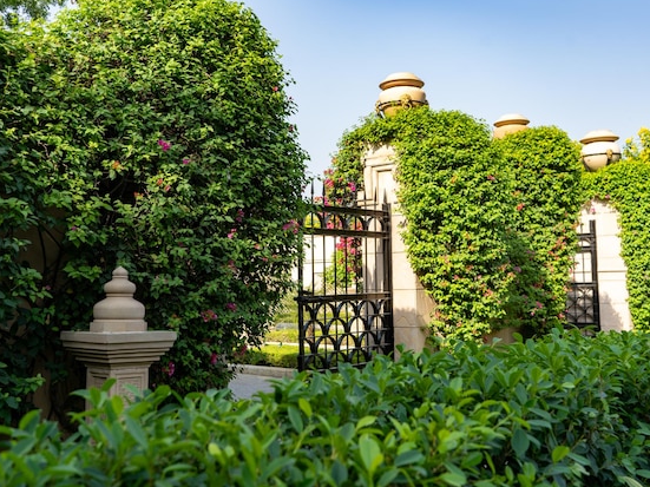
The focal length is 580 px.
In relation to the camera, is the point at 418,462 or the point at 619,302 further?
the point at 619,302

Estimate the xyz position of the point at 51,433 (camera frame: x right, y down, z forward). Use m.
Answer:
(-0.66, 0.46, 1.39)

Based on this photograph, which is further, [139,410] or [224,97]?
[224,97]

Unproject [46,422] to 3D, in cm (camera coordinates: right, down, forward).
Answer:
(-67, 43, 138)

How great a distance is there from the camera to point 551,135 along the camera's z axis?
383 inches

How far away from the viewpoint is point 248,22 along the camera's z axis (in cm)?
489

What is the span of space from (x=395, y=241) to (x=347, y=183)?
1.06m

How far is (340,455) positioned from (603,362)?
1735mm

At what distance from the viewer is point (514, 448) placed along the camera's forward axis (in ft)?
5.84

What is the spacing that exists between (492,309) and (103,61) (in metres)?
4.94

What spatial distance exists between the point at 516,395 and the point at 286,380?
2.63ft

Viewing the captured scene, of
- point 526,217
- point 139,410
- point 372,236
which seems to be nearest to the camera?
point 139,410

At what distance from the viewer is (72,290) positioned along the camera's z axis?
411cm

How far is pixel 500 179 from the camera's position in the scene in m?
7.07

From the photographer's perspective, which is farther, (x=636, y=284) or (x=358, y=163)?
(x=636, y=284)

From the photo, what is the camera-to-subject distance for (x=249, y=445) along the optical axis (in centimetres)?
128

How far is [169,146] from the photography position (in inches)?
165

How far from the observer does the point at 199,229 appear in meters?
4.27

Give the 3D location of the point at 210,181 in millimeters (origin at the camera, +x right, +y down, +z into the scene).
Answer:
(-861, -471, 4355)

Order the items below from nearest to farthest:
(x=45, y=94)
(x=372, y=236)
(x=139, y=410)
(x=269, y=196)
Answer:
(x=139, y=410) < (x=45, y=94) < (x=269, y=196) < (x=372, y=236)

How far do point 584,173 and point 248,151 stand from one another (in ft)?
30.2

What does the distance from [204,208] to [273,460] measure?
124 inches

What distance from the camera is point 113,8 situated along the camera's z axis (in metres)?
4.61
